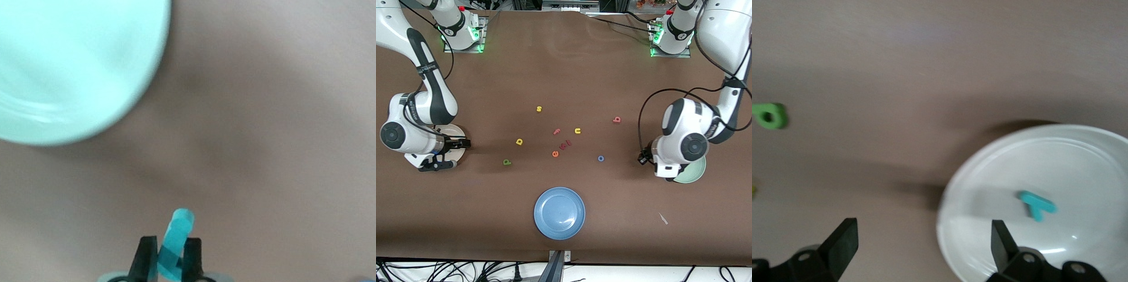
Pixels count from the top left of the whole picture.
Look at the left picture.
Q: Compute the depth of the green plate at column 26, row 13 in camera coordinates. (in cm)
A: 23.1 cm.
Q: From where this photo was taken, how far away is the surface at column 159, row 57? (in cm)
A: 23.2 cm.
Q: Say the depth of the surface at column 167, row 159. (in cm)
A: 26.0 cm.
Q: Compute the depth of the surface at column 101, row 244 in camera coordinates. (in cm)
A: 30.0 cm.
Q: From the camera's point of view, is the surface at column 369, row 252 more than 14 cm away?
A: Yes.
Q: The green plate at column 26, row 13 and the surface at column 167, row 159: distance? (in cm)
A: 13.9 cm.
